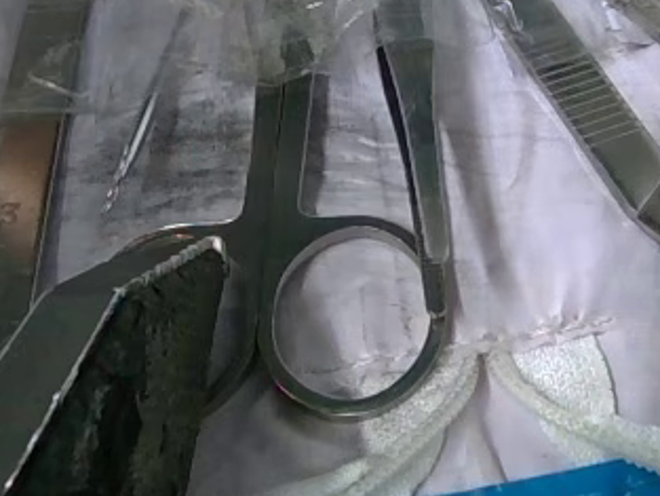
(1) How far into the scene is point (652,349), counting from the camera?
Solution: Close to 9.5 centimeters.
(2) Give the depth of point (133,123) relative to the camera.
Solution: Approximately 12.5 centimeters.
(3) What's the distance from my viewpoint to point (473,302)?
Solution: Depth: 10.1 centimeters.
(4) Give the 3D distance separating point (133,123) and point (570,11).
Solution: Straight line: 7.1 centimeters.
